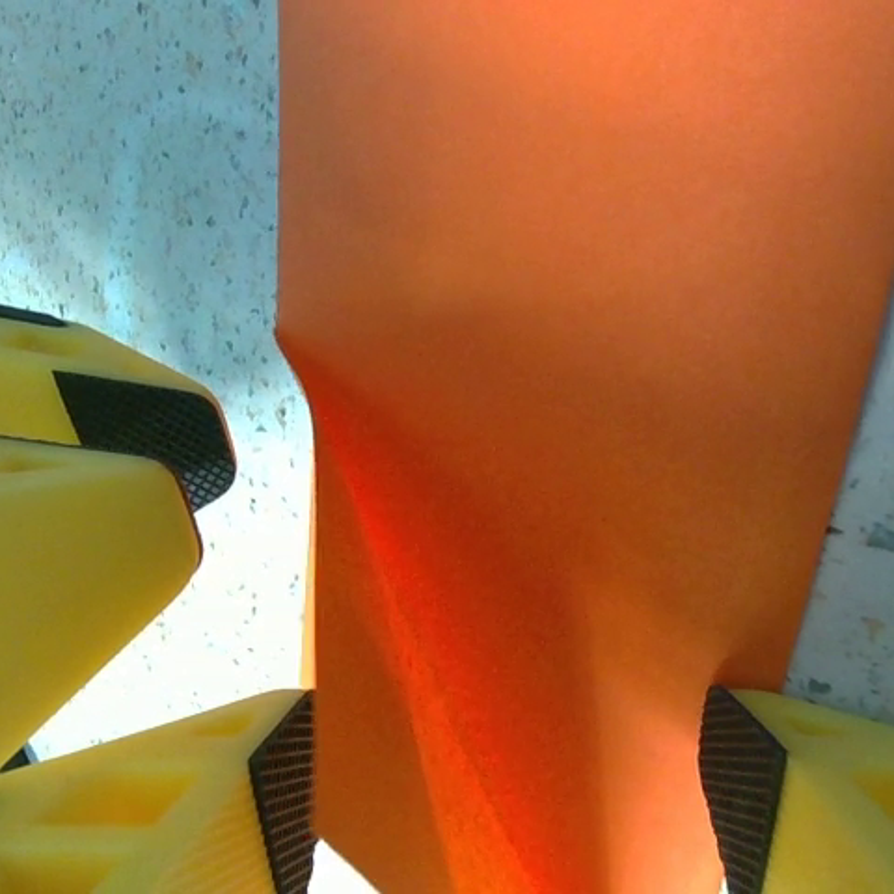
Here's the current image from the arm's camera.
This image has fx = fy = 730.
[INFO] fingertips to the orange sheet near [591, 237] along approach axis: 3.2 cm
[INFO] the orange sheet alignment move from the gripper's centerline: right by 1.0 cm, up by 5.5 cm
